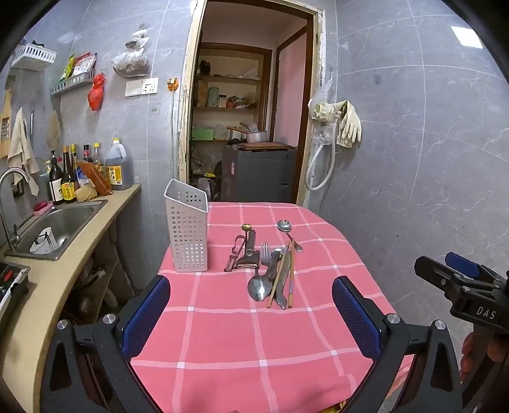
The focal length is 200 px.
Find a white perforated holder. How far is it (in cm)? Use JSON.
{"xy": [188, 235], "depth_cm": 34.7}
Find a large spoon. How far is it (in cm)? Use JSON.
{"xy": [259, 287], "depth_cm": 34.9}
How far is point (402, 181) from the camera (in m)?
0.606
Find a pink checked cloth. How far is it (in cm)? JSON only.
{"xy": [242, 343], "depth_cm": 23.5}
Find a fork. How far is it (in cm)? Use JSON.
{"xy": [266, 251], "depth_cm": 47.2}
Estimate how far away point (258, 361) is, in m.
0.206
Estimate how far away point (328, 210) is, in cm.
113.9
